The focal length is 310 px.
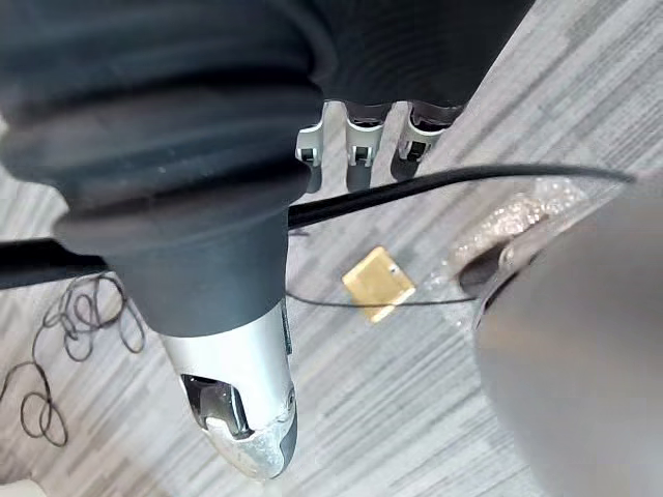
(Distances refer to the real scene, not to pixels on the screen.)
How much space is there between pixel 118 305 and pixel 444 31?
1.161 m

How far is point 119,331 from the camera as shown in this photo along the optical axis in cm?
98.2

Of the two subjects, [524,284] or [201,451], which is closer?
[524,284]

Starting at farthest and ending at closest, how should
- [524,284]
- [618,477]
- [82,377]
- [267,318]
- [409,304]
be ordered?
[82,377]
[409,304]
[524,284]
[618,477]
[267,318]

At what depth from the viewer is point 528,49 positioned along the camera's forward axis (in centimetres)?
53.8

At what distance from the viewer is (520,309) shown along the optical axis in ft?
0.548

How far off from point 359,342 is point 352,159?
1.863ft

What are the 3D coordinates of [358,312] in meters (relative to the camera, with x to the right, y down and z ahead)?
(0.077, 0.117, 0.684)

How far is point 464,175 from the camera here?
189mm

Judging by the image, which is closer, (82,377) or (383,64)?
(383,64)

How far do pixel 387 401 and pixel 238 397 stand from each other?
0.663 metres

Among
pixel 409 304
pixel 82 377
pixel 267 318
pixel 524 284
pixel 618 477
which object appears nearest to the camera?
pixel 267 318

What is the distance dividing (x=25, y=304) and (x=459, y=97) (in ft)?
5.565

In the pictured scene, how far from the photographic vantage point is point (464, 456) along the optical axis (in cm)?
59.8

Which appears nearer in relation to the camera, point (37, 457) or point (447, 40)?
point (447, 40)

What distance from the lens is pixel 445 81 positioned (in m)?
0.090

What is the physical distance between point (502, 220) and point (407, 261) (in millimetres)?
187

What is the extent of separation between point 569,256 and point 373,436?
645 millimetres

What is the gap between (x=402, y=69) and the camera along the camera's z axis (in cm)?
7.8

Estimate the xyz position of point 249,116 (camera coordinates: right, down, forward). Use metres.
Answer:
(-0.011, -0.021, 0.046)

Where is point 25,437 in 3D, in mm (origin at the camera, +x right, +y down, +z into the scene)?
(-1202, 721, 1220)

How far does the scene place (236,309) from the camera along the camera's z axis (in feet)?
0.204

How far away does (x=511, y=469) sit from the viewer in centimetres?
56.8
